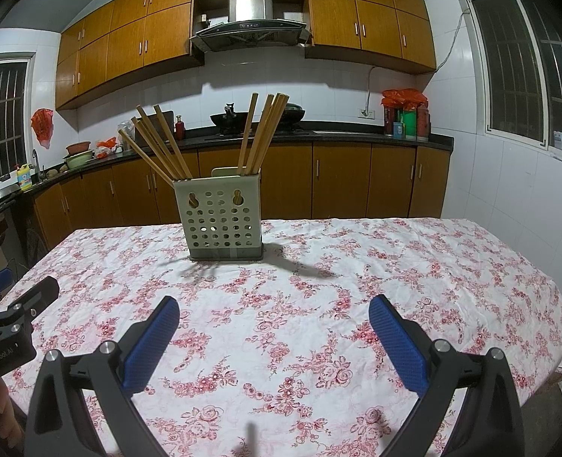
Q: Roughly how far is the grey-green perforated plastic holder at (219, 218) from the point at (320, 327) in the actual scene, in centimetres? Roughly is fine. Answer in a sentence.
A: distance from the grey-green perforated plastic holder at (219, 218) to the point at (320, 327) is roughly 22 cm
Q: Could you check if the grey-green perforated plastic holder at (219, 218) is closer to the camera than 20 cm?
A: No
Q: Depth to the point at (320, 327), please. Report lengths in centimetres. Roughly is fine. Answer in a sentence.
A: Seen from the camera, the point at (320, 327) lies at a depth of 25 cm.
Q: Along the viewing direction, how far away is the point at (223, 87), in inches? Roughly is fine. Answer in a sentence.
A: The camera is separated from the point at (223, 87) by 67 in.
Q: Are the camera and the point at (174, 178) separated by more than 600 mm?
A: No
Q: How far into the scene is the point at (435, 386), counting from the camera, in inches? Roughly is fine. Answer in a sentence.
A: Measured from the camera, the point at (435, 386) is 2 in away.
